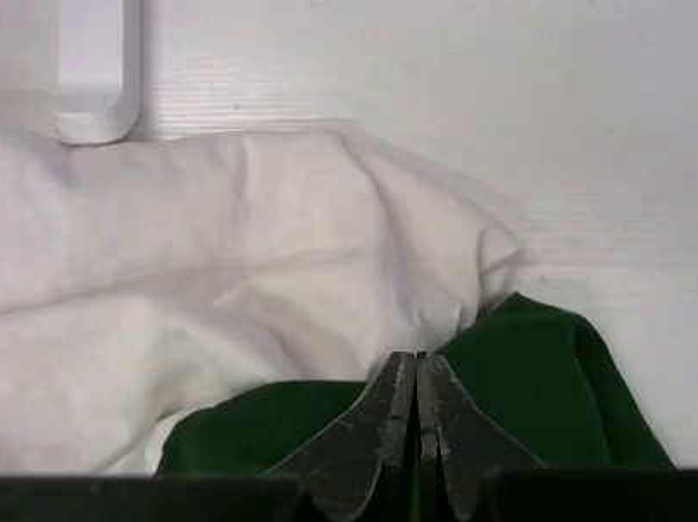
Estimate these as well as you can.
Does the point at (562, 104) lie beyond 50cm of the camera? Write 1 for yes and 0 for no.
0

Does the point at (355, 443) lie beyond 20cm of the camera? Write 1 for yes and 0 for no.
0

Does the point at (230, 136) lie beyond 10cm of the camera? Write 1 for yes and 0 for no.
1

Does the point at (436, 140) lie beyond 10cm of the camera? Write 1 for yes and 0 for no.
1

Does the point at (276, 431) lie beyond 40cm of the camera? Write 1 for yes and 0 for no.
0

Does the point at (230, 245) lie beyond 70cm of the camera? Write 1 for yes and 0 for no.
0

